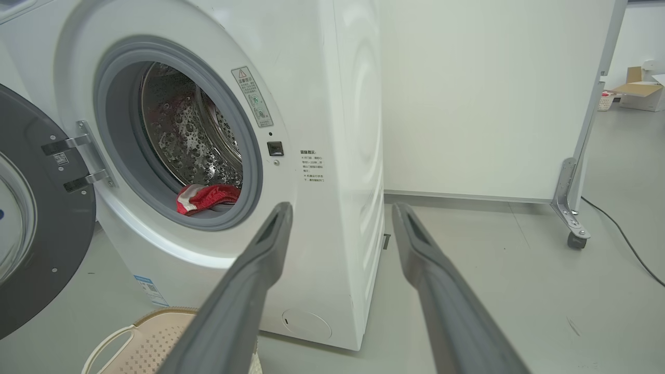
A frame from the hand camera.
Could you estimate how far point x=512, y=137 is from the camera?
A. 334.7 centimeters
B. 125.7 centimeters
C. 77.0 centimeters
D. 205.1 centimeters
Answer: C
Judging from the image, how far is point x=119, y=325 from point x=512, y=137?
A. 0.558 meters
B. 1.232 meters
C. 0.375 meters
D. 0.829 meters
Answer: B
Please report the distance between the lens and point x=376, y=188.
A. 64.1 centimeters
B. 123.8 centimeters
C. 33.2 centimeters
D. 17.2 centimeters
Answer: A
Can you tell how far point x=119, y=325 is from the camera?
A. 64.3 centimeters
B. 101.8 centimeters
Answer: A
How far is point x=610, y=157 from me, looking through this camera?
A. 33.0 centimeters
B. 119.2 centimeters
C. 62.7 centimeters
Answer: B
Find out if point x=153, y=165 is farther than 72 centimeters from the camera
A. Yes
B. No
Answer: B
